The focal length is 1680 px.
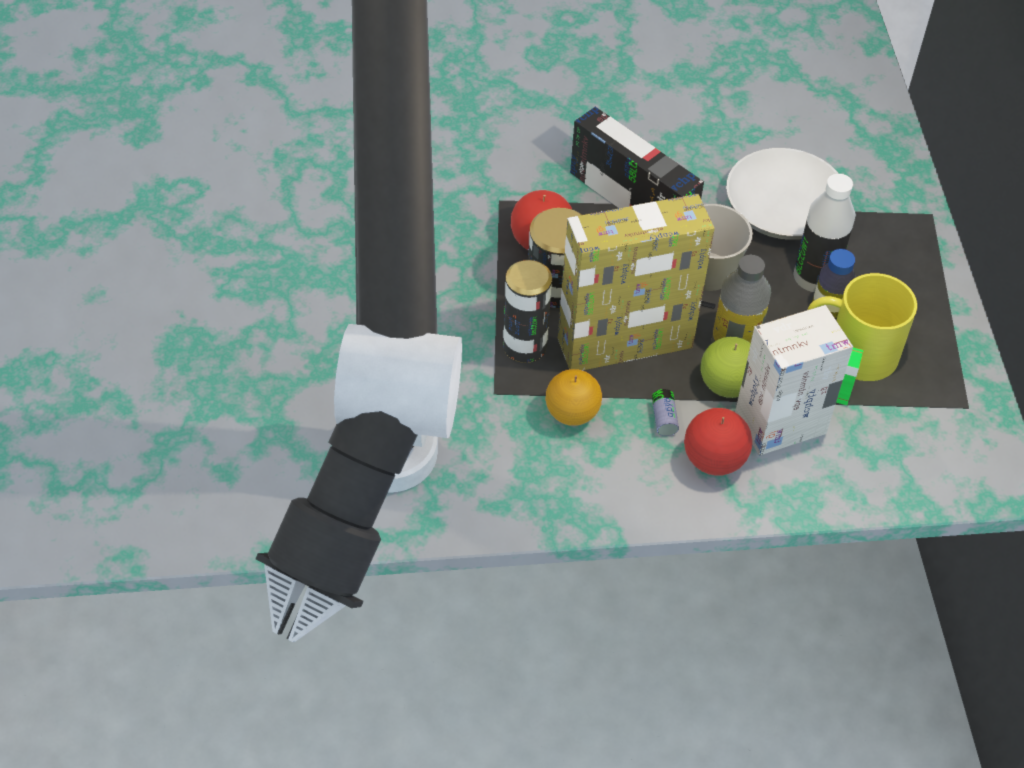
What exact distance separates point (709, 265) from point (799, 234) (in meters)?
0.14

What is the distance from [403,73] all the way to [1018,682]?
1.48 m

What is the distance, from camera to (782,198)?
2.21m

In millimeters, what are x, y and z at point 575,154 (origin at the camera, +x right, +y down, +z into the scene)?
(83, -299, 2195)

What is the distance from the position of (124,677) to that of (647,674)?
83.1 centimetres

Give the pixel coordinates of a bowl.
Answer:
(777,189)

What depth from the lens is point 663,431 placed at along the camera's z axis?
1967 millimetres

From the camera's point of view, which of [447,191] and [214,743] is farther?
[214,743]

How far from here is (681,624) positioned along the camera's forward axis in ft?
9.04

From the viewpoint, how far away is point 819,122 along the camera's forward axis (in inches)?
90.77

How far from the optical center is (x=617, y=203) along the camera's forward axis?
2189mm

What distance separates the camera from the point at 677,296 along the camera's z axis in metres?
1.96

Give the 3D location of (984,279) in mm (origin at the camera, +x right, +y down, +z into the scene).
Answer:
(696, -154, 2479)

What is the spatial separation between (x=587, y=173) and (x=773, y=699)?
0.96 m

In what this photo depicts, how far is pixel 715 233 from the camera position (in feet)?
6.97

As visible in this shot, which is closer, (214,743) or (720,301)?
(720,301)

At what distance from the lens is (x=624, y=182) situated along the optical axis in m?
2.15

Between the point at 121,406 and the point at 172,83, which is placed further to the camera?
the point at 172,83
